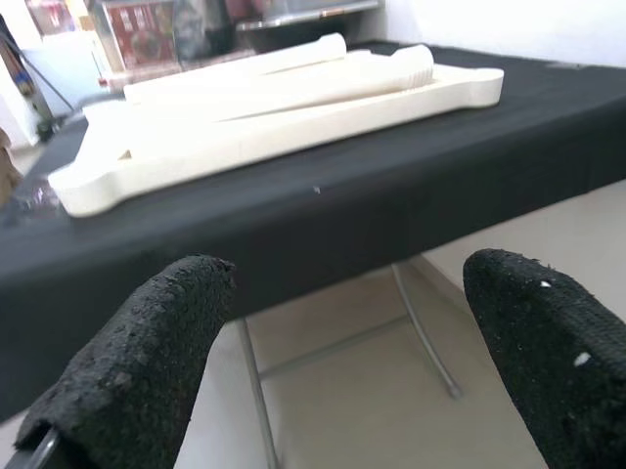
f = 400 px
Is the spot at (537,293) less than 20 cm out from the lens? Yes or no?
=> yes
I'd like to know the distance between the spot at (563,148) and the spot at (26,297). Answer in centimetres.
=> 50.4 cm
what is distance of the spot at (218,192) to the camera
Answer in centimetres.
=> 37.0 cm
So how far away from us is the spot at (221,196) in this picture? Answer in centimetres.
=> 36.2 cm
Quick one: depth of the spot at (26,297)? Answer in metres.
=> 0.290 m
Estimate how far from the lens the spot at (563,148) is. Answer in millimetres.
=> 418 mm
